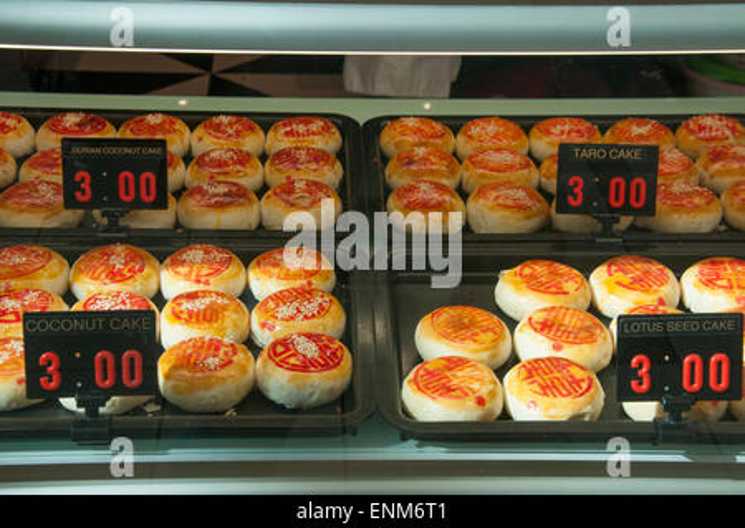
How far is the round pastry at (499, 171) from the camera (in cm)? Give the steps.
Endpoints: (461, 172), (536, 167)
Real size ≈ 21.1 cm
Apparent size = √((536 − 461)² + (172 − 167)²) = 75 px
Focal length ≈ 860 px
Distance from the camera = focal length × real size / apparent size = 860 × 21.1 / 75 = 241.9 cm
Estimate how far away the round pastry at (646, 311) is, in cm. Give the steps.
Endpoints: (613, 341), (682, 310)
Real size ≈ 16.1 cm
Apparent size = √((682 − 613)² + (341 − 310)²) = 76 px
Distance from the camera = focal length × real size / apparent size = 860 × 16.1 / 76 = 182.2 cm
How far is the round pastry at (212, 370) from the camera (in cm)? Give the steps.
Endpoints: (157, 374), (255, 374)
Real size ≈ 18.9 cm
Apparent size = 255 − 157 = 98 px
Distance from the camera = focal length × real size / apparent size = 860 × 18.9 / 98 = 165.9 cm
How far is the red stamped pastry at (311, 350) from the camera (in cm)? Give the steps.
Endpoints: (266, 353), (348, 353)
Real size ≈ 16.2 cm
Apparent size = 348 − 266 = 82 px
Distance from the camera = focal length × real size / apparent size = 860 × 16.2 / 82 = 169.9 cm
